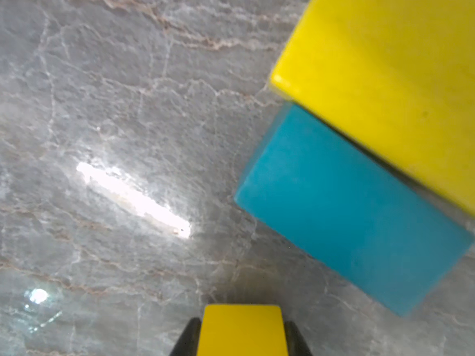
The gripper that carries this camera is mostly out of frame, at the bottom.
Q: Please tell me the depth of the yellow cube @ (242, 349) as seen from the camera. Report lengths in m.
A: approximately 0.079 m
